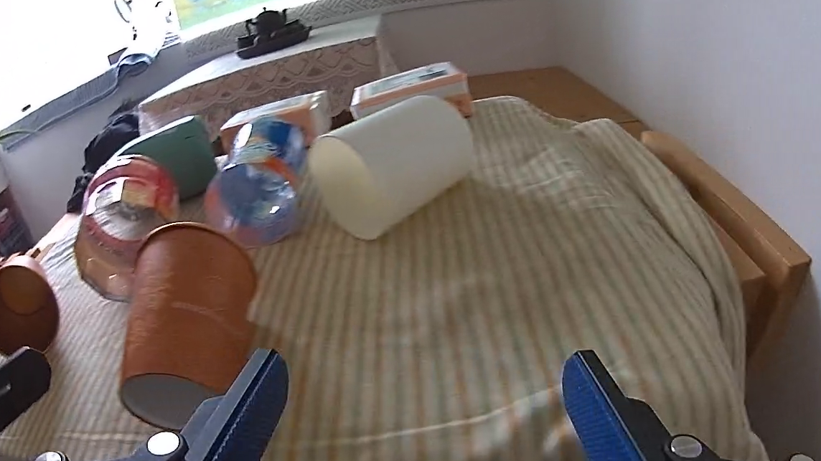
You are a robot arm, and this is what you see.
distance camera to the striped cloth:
166 mm
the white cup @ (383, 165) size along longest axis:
110 mm
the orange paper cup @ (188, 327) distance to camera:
165 mm
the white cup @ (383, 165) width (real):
68 mm
